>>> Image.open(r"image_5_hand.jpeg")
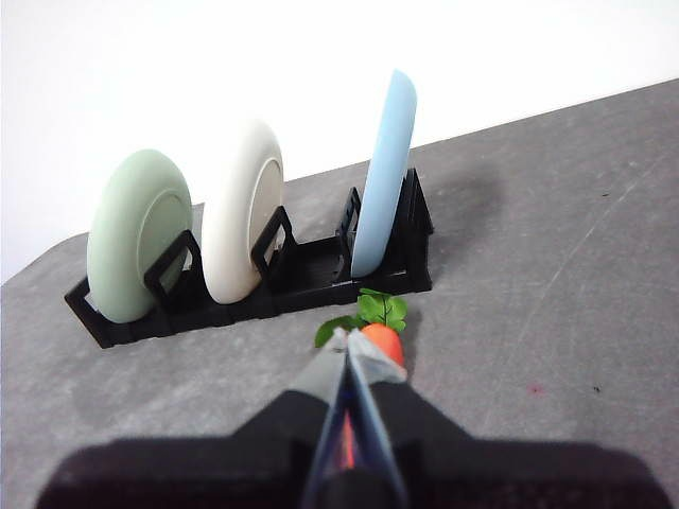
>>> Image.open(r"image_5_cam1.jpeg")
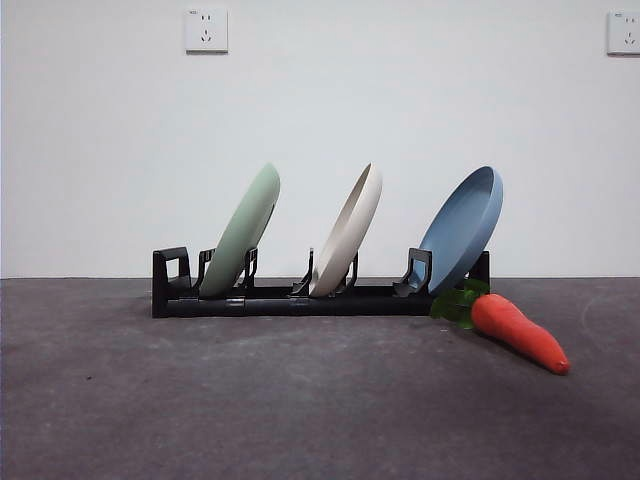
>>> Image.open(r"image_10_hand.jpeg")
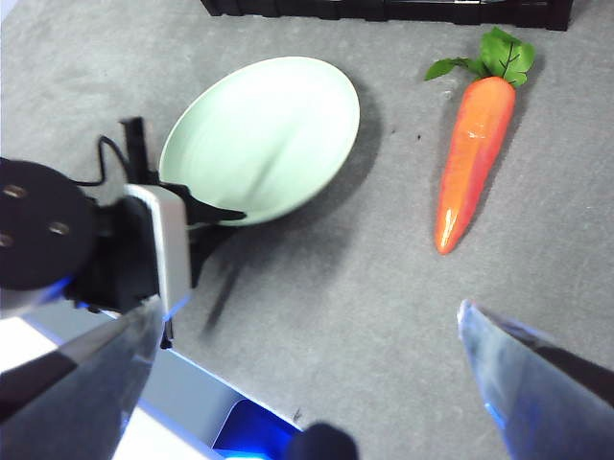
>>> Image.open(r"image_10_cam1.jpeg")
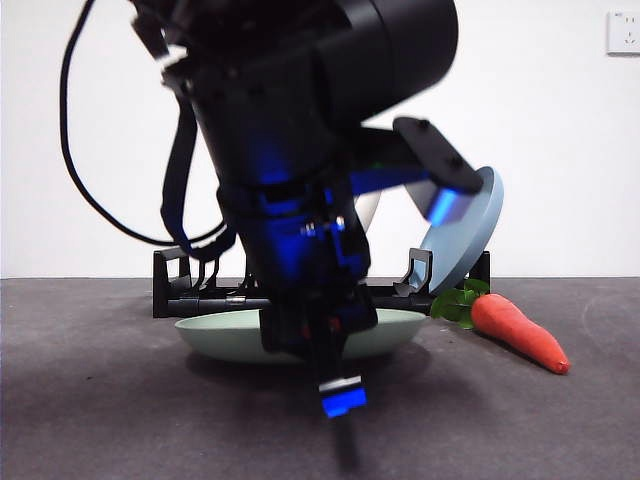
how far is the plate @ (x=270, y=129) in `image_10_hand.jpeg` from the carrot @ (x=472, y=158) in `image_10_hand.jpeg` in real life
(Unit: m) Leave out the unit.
0.202
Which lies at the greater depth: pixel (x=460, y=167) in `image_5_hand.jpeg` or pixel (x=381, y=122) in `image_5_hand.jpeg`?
pixel (x=460, y=167) in `image_5_hand.jpeg`
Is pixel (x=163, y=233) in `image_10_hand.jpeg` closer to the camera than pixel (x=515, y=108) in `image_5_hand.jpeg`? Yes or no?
Yes
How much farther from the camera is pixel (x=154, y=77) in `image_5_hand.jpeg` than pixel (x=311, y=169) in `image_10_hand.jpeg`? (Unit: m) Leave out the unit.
0.406
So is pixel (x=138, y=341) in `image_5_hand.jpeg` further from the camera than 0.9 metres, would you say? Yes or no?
No
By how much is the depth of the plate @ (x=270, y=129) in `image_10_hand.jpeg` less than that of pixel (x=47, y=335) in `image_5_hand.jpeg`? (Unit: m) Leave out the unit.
0.215
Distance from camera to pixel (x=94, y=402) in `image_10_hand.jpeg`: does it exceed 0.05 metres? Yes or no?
Yes
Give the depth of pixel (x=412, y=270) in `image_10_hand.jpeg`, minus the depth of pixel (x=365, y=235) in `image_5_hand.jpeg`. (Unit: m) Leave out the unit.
-0.077
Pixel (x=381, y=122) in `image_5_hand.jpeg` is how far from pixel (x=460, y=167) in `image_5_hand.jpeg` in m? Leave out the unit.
0.304
